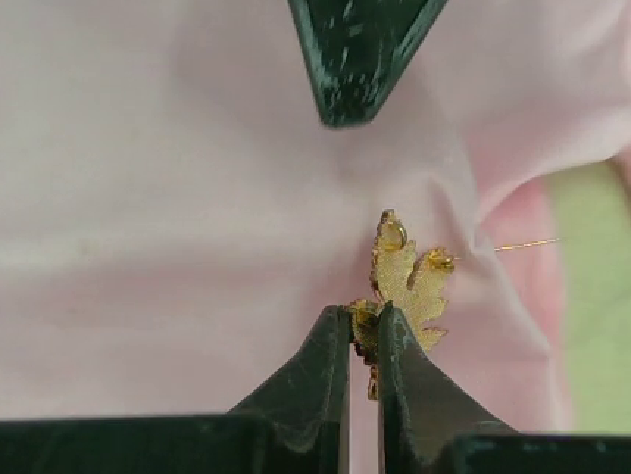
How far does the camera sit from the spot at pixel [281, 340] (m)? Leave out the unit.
0.236
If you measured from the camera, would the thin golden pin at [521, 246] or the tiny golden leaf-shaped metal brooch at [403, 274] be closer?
tiny golden leaf-shaped metal brooch
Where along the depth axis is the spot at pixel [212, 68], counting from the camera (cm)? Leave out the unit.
23.7
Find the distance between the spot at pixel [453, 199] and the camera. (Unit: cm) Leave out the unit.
23.4
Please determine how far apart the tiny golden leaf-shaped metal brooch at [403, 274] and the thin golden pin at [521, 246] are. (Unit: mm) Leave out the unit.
123
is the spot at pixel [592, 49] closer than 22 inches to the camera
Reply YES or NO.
YES
